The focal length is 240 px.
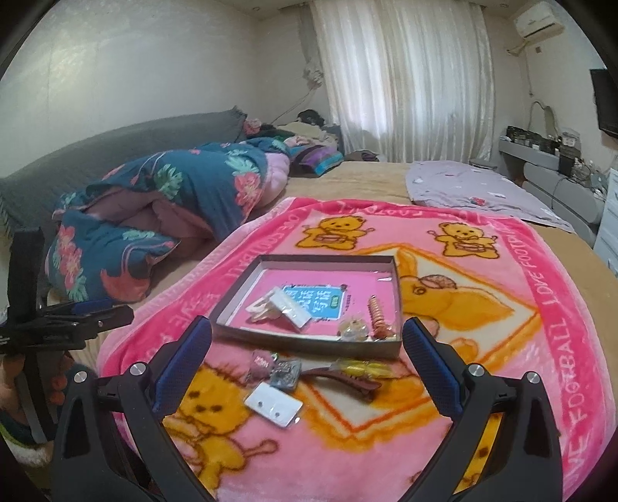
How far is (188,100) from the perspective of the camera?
1.54 meters

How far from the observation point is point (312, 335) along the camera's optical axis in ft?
1.17

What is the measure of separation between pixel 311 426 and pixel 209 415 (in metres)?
0.13

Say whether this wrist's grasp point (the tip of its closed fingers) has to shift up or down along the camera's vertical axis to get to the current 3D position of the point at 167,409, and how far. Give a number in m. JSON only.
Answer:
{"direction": "down", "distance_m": 0.019}

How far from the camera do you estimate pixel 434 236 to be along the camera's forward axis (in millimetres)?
582

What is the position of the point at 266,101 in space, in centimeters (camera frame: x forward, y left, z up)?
(260.4, 52.8, 198.3)

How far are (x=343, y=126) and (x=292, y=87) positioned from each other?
0.84 metres

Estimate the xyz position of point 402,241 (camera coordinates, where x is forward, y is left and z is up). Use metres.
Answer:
(0.580, -0.247, 0.031)

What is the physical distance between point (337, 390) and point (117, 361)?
399mm

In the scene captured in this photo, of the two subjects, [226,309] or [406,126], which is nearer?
[226,309]

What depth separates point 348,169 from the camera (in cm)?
145.7

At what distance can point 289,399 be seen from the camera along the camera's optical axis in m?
0.25

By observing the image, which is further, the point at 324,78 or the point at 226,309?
the point at 324,78

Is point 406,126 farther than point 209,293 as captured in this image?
Yes

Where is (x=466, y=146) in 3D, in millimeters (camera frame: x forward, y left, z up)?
(2084, -1861, 1252)

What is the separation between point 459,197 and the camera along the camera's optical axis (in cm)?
77.9

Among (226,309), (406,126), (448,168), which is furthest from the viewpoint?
(406,126)

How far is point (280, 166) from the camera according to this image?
43.86 inches

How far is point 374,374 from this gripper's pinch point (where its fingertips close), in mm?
183

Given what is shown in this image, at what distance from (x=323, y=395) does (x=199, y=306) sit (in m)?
0.33

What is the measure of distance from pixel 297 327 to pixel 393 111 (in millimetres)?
2693

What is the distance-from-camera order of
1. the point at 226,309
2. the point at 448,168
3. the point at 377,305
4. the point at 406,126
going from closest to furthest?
the point at 377,305, the point at 226,309, the point at 448,168, the point at 406,126

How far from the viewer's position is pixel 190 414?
0.23 meters

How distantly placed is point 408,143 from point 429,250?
7.676 ft

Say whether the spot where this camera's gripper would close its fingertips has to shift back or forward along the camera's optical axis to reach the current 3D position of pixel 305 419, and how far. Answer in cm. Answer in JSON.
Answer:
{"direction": "forward", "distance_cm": 10.2}

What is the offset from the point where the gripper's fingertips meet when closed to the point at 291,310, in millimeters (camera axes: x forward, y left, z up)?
(250, 27, -56)

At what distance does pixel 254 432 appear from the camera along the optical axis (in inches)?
8.50
